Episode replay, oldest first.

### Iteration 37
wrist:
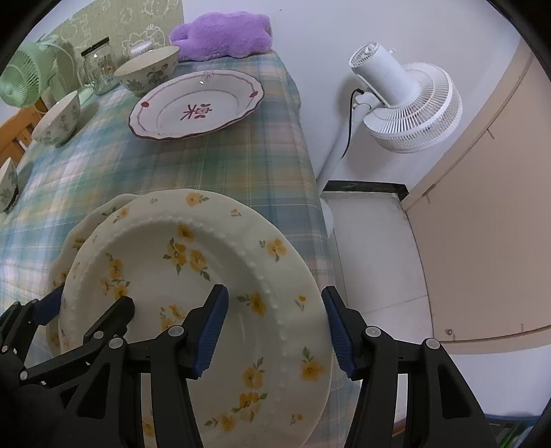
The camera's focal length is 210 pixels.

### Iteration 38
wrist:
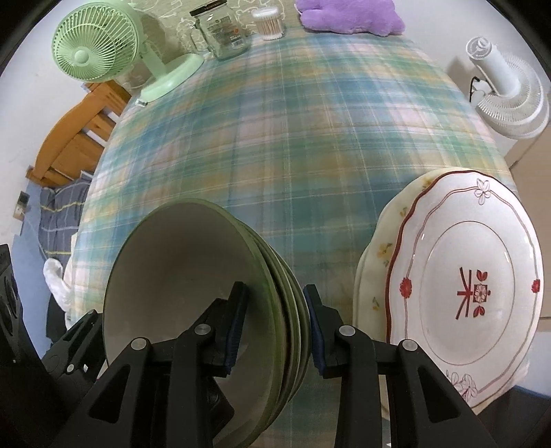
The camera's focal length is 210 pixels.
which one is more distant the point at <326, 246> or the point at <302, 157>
point at <302, 157>
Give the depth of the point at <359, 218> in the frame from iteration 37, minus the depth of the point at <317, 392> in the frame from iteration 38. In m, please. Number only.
0.900
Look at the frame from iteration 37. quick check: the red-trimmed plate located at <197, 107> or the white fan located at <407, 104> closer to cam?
red-trimmed plate
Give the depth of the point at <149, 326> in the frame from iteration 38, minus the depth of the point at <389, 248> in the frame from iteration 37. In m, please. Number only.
-0.867
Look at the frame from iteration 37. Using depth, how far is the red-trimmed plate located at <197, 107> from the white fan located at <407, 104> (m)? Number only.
0.427
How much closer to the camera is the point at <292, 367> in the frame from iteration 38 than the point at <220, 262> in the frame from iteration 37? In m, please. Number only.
0.052
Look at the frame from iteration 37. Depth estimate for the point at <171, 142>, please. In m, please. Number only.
0.215
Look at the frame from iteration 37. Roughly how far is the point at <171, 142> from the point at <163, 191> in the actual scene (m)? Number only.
0.124
